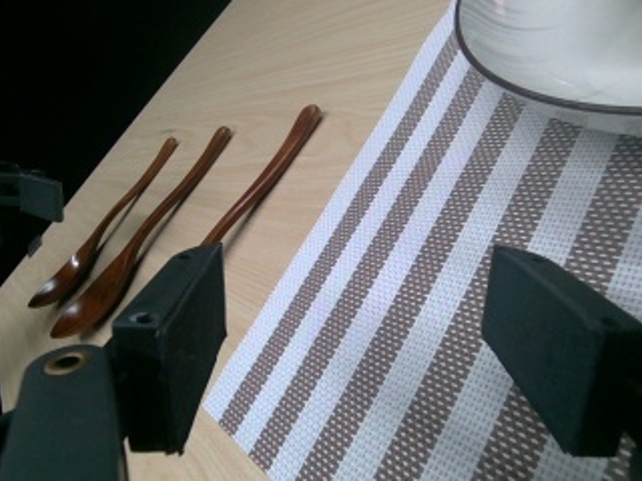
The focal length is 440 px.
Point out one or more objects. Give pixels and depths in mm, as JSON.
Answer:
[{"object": "striped mat", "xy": [448, 301], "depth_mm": 132}]

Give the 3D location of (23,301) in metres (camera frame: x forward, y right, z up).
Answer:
(0.426, -0.297, -0.061)

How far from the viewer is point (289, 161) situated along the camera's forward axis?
0.242 m

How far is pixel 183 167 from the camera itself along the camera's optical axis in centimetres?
35.3

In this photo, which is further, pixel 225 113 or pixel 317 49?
pixel 225 113

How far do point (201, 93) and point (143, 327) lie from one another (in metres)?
0.432

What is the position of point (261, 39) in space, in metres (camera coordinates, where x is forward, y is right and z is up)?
(0.428, -0.059, 0.199)

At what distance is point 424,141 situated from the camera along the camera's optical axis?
0.597ft

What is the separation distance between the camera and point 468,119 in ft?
0.568

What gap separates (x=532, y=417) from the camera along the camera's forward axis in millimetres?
101

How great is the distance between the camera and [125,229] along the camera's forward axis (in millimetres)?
355

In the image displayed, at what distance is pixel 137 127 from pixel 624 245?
564mm

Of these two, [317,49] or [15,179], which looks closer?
[15,179]

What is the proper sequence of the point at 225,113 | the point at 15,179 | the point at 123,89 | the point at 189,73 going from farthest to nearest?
1. the point at 123,89
2. the point at 189,73
3. the point at 225,113
4. the point at 15,179

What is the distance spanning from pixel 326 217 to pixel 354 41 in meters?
0.153

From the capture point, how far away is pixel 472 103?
0.177 m

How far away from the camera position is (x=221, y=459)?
0.151 meters

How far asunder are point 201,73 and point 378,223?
16.28 inches
